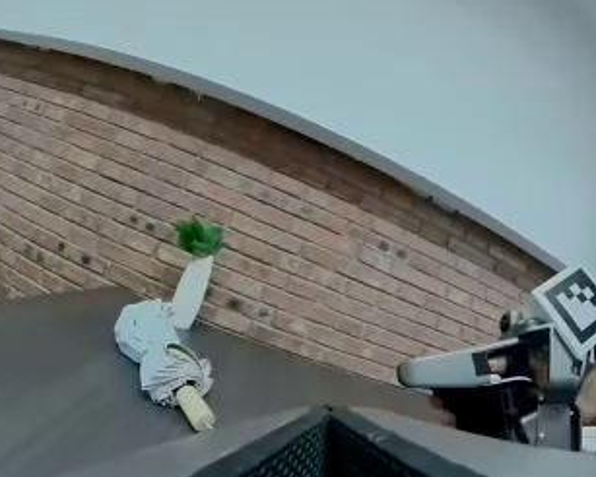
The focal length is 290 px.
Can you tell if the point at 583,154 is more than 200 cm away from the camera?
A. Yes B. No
B
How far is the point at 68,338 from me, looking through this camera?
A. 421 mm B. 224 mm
A
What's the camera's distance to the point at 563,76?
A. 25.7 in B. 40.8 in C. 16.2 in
B
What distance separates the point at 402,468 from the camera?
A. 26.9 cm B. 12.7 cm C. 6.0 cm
C
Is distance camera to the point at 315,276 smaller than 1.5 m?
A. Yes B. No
A
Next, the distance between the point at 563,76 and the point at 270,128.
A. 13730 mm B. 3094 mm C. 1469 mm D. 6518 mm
C
